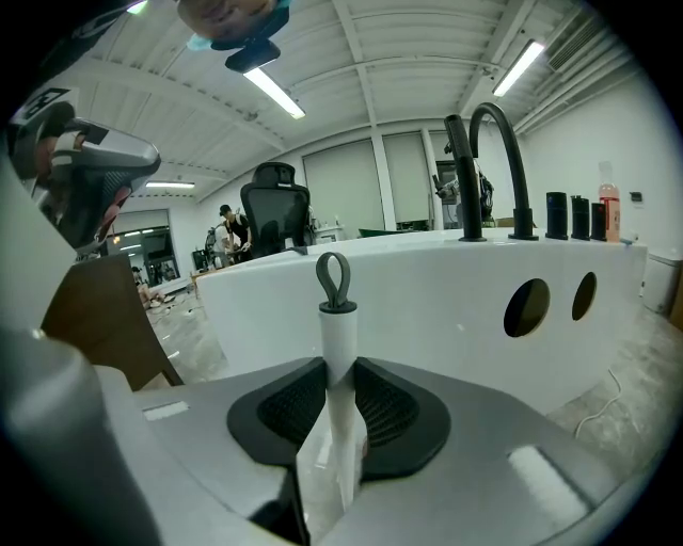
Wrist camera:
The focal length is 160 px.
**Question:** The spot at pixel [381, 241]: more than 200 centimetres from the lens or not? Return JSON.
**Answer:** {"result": false}

